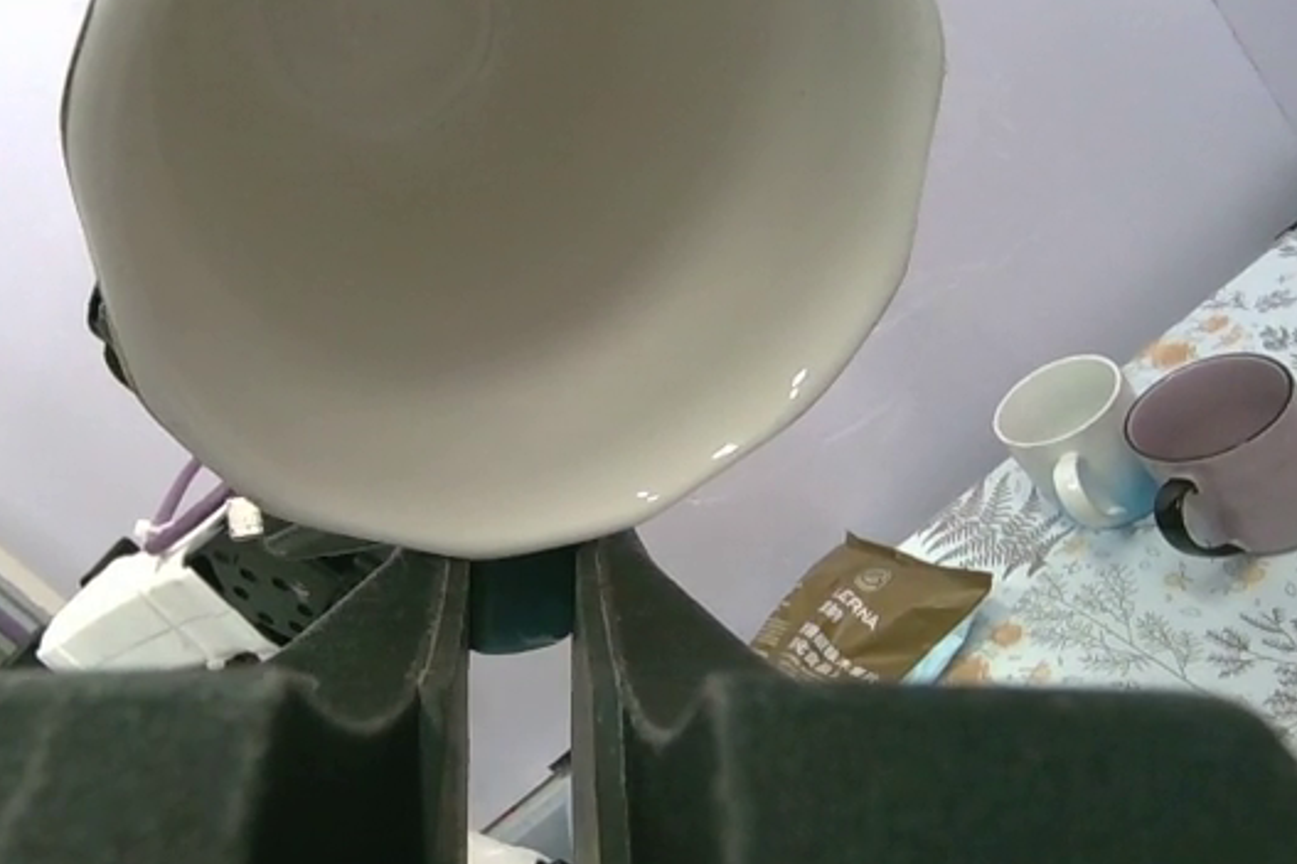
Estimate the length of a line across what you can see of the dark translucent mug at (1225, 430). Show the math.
Real size ~ 11.9 cm
Endpoints: (1225, 355), (1225, 555)
Size in pixels = 555 - 355 = 200 px
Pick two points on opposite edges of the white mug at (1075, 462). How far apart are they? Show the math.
Real size ~ 11.8 cm
Endpoints: (1052, 363), (1091, 528)
Size in pixels = sqrt((1091 - 1052)**2 + (528 - 363)**2) = 170 px
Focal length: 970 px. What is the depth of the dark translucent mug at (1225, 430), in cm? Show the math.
Distance = focal length * real size / size in pixels = 970 * 11.9 / 200 = 57.7 cm
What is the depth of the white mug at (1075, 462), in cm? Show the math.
Distance = focal length * real size / size in pixels = 970 * 11.8 / 170 = 67.3 cm
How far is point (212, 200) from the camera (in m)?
0.095
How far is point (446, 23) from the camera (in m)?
0.104
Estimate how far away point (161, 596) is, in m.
0.396
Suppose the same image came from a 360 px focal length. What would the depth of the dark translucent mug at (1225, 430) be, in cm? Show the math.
Distance = focal length * real size / size in pixels = 360 * 11.9 / 200 = 21.4 cm
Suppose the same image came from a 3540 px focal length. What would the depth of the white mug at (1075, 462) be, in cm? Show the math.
Distance = focal length * real size / size in pixels = 3540 * 11.8 / 170 = 245.7 cm
